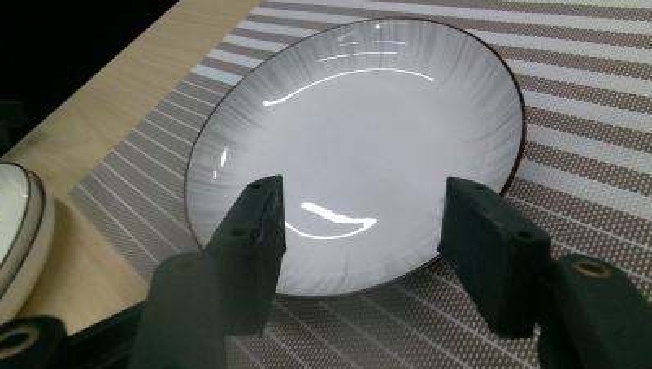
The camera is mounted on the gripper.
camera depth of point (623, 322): 52 millimeters
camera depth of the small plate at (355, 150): 207 millimeters
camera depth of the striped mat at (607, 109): 173 millimeters
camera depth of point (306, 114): 234 millimeters
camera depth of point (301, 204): 198 millimeters
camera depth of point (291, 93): 245 millimeters
